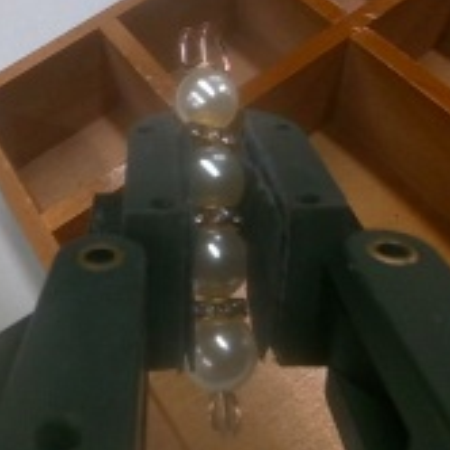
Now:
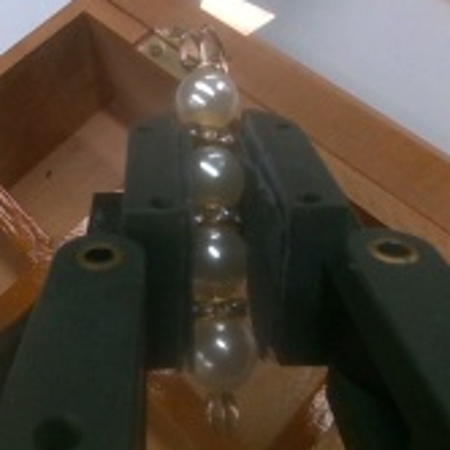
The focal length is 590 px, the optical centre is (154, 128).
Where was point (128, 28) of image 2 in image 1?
out of view
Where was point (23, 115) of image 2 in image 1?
out of view
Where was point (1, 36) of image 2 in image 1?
out of view
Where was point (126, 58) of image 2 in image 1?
out of view
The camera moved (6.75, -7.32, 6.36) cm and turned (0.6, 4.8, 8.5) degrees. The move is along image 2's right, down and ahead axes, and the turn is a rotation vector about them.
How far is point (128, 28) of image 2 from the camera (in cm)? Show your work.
Same point in image 1: out of view, so can't triangulate
Depth ≈ 18.0 cm
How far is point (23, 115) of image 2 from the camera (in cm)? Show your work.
Same point in image 1: out of view, so can't triangulate
Depth ≈ 19.5 cm
